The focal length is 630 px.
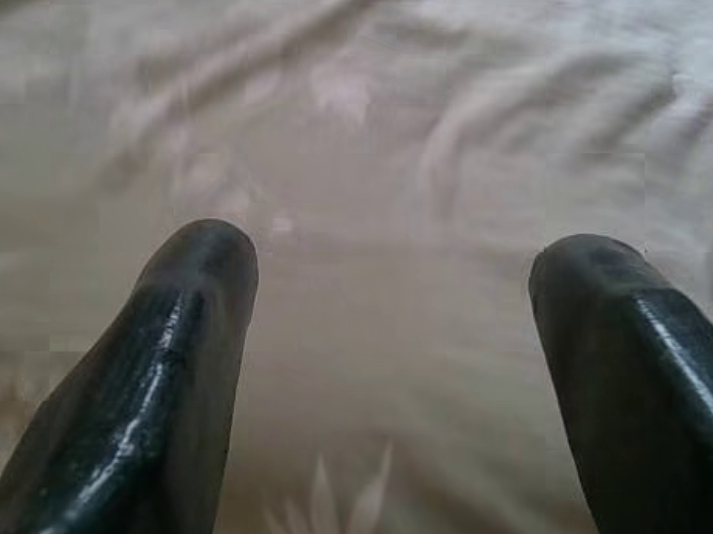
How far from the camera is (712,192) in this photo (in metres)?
0.339

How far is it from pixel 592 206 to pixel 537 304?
23.4cm

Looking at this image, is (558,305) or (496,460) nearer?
(558,305)

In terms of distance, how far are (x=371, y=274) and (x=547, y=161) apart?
12.2 centimetres

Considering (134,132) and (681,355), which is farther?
(134,132)

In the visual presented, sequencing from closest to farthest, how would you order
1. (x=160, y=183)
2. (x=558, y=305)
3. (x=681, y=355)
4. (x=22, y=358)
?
(x=681, y=355) → (x=558, y=305) → (x=22, y=358) → (x=160, y=183)

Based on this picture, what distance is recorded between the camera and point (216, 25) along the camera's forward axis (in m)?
0.323

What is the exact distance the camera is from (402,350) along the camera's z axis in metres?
0.260

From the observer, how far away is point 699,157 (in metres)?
0.350

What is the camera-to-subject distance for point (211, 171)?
11.10 inches

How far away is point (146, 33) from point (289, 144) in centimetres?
9.7

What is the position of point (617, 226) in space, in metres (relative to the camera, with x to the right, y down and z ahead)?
(0.131, -0.020, 0.314)

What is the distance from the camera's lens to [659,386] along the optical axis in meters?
0.066

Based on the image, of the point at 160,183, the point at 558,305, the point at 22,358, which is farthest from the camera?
the point at 160,183

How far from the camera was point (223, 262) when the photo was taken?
0.089 metres

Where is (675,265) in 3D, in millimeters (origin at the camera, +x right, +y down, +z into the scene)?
(156, -1, 309)

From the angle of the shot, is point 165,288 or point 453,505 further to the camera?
point 453,505

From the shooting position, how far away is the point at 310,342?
0.254m

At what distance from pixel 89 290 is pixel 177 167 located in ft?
0.223

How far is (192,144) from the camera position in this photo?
0.286 m

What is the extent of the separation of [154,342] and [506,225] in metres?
0.255

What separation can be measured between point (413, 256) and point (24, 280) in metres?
0.160

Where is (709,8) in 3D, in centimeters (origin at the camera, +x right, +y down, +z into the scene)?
(24.8, -18.2, 42.9)
